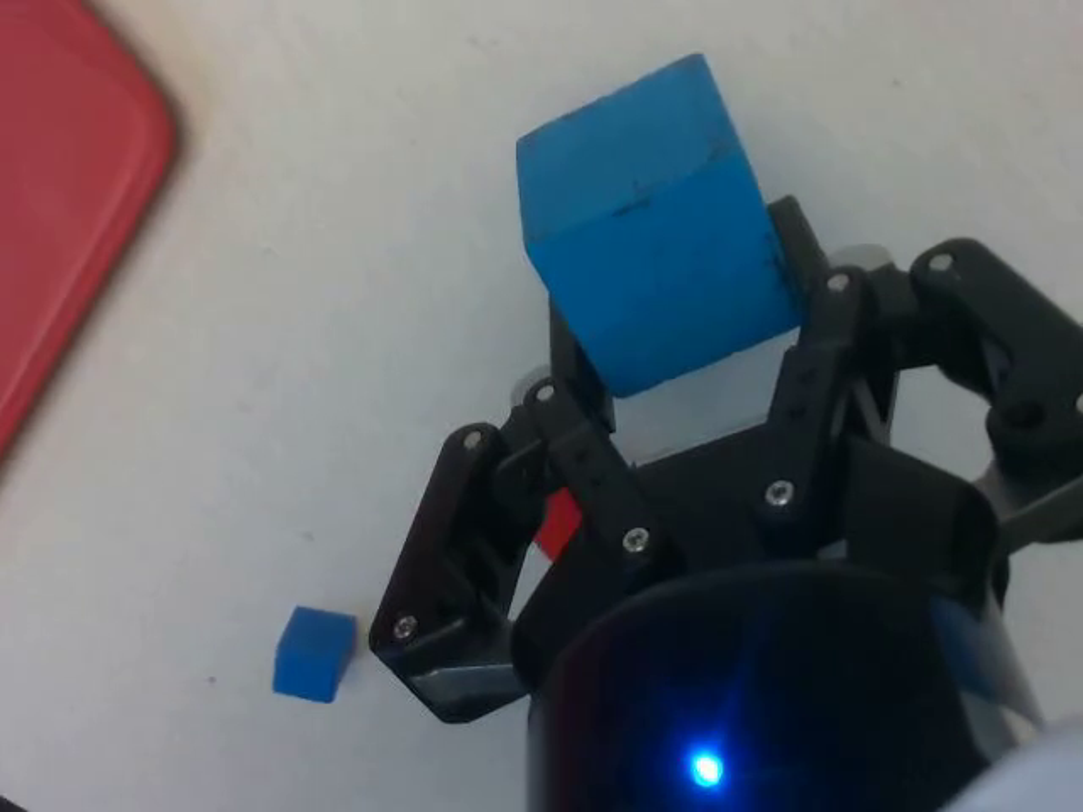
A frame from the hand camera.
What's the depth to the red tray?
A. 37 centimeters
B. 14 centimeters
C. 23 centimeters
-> A.
